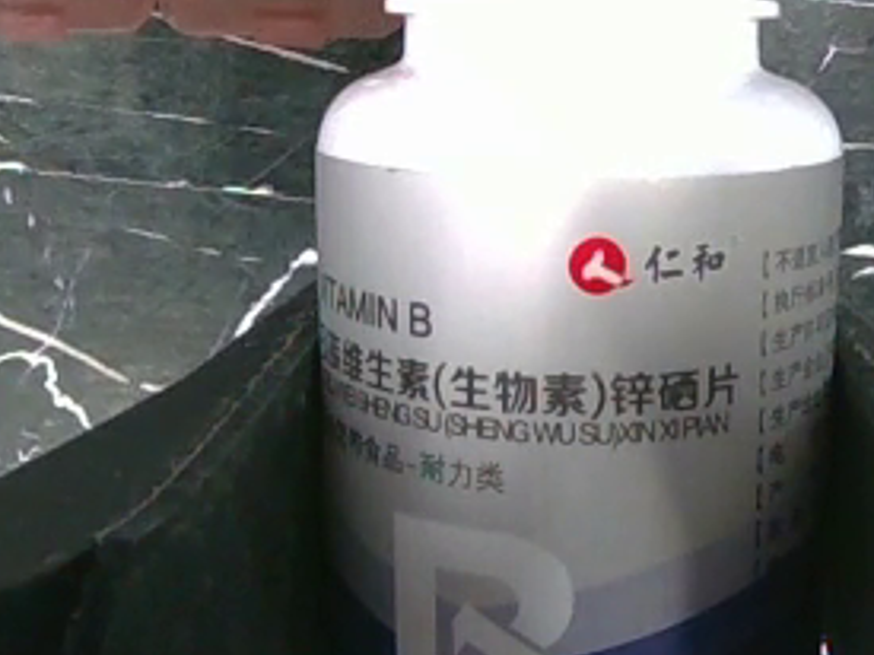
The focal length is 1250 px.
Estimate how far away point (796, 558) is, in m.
0.112
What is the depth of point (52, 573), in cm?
6.7
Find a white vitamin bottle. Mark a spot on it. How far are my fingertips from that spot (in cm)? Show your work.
Where the fingertips would meet: at (577, 318), depth ~ 14.9 cm
White vitamin bottle: at (586, 205), depth ~ 9.8 cm
Forward = object depth - fingertip depth = 9.8 - 14.9 = -5.1 cm
Right of the fingertips ~ 0.1 cm
Down from the fingertips ~ -1.5 cm
Distance = sqrt(forward**2 + right**2 + down**2) = sqrt((-5.1)**2 + 0.1**2 + (-1.5)**2) = 5.3 cm
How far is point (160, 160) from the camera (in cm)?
16.8
